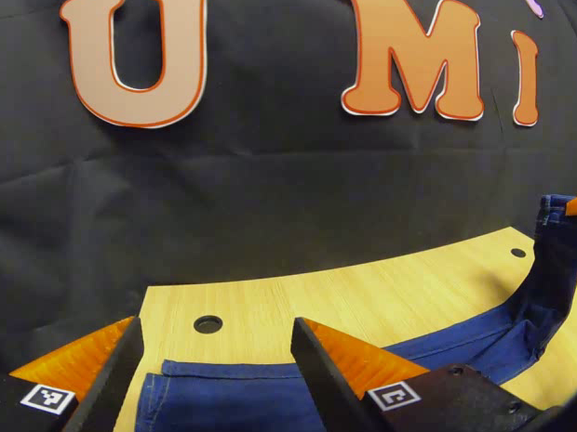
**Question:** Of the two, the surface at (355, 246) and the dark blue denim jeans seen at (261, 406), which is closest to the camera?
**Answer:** The dark blue denim jeans seen at (261, 406).

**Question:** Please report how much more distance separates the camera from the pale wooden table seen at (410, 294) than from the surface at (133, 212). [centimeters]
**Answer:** About 10.9 centimeters.

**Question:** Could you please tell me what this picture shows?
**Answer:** The picture shows dark blue denim fabric lying across a pale wooden tabletop, with orange and black gripper fingers in the foreground and large orange letters on a black backdrop behind it.

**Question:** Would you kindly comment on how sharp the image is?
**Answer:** Fairly clear, but slightly soft and grainy.

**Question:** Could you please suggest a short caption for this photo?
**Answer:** A gripper reaches toward blue denim on a pale wooden table.

